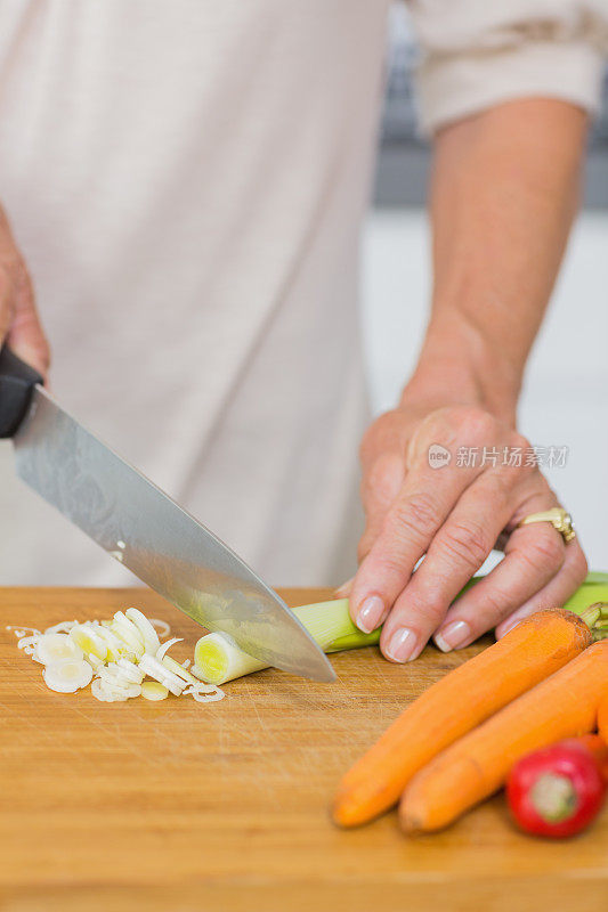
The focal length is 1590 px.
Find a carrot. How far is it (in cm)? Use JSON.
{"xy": [456, 709], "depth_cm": 77.6}
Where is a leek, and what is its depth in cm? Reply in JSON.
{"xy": [311, 617], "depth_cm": 88.2}
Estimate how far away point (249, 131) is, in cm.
110.7
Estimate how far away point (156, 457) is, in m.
1.14
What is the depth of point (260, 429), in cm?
117.8
